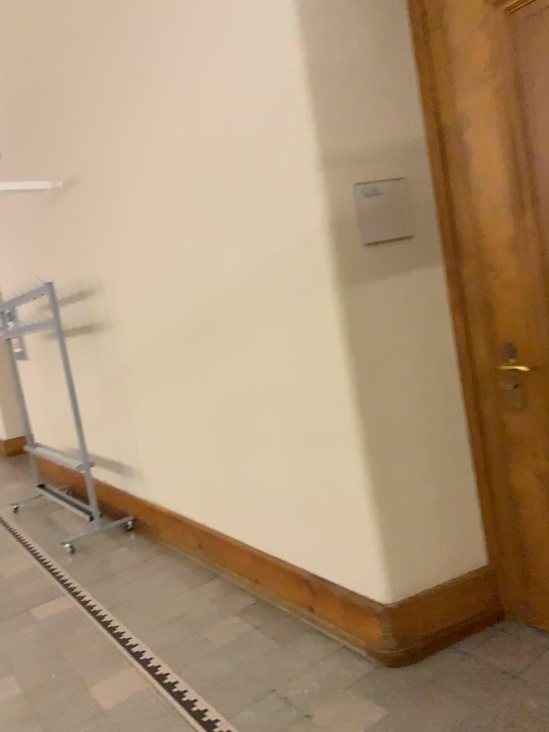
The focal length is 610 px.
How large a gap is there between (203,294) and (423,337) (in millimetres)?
1121

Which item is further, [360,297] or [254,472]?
[254,472]

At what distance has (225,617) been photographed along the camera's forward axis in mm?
2760

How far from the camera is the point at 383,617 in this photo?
2234mm

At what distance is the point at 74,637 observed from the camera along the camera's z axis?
2.84 metres

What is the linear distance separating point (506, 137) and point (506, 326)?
629 mm

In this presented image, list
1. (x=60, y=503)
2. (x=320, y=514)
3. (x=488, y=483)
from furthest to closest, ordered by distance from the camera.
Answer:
(x=60, y=503), (x=320, y=514), (x=488, y=483)

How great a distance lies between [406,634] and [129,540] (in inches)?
88.3

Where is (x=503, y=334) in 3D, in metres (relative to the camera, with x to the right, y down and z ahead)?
(0.81, -0.08, 2.15)

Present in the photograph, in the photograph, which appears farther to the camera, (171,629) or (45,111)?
(45,111)

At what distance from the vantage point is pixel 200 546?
11.3 ft

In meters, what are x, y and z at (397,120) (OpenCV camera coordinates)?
(0.45, -0.86, 2.21)

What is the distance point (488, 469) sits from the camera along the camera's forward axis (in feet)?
7.62

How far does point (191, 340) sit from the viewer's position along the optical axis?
10.2 ft

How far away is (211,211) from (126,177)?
36.2 inches

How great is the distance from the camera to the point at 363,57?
214 cm

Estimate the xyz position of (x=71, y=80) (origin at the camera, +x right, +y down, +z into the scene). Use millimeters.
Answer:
(-1227, -1692, 3707)

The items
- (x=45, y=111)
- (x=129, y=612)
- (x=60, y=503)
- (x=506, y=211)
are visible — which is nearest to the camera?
(x=506, y=211)

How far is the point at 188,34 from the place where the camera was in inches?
102

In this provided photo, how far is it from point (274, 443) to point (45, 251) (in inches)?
116

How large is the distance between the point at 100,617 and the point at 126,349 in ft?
5.28

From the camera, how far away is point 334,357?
2205 mm

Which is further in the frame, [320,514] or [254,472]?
[254,472]
